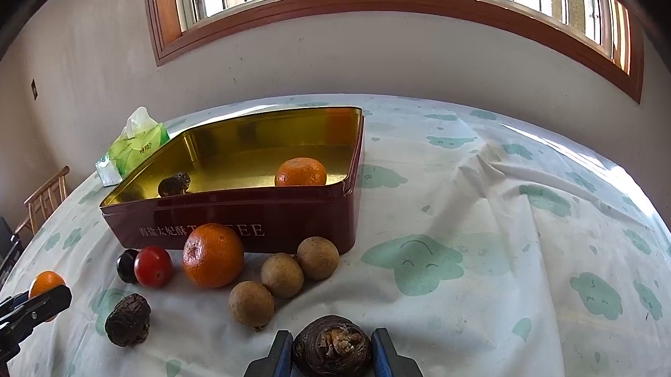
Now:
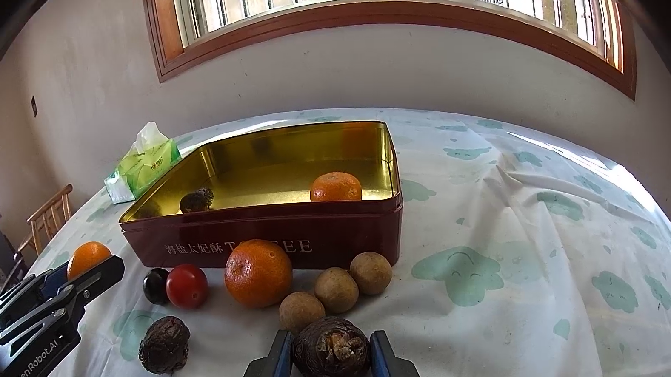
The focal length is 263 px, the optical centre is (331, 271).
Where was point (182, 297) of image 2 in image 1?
[148, 276]
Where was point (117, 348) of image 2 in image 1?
[93, 324]
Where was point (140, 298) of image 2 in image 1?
[115, 277]
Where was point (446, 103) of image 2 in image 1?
[441, 92]
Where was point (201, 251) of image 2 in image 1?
[169, 234]
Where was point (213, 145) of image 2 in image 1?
[197, 131]
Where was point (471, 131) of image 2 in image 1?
[460, 120]
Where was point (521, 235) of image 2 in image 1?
[493, 226]
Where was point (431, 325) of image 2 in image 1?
[373, 314]
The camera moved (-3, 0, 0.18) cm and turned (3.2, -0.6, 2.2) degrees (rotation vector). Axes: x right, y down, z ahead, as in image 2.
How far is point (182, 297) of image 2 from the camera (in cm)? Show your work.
In image 1: (148, 276)
Lens distortion: too large to triangulate
Estimated depth ~ 14.9 cm
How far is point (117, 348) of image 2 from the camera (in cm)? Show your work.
In image 1: (93, 324)
Lens distortion: too large to triangulate
Estimated depth ~ 14.2 cm
